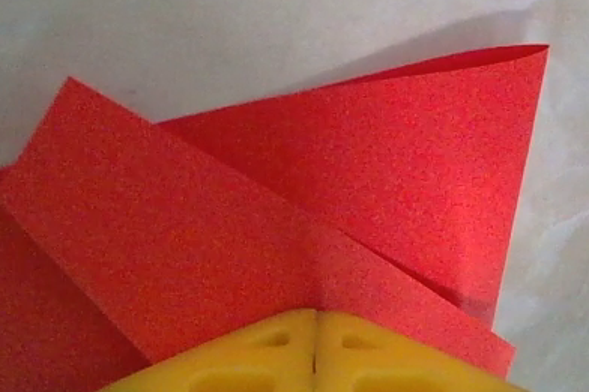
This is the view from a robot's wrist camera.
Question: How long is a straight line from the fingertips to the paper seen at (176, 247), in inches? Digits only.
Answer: 1.3

